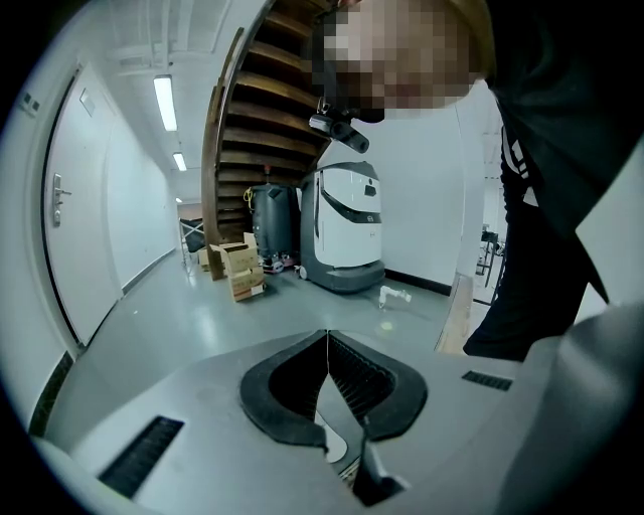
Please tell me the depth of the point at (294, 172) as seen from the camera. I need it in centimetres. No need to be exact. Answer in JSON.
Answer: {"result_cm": 201}
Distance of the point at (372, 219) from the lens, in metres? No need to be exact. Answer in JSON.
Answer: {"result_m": 1.22}
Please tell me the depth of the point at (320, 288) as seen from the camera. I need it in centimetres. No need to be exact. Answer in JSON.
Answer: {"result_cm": 138}
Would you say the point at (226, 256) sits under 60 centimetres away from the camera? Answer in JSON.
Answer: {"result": false}
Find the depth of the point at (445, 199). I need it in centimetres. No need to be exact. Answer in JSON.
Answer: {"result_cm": 102}
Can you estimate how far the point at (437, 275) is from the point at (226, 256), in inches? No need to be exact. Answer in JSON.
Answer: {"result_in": 74}
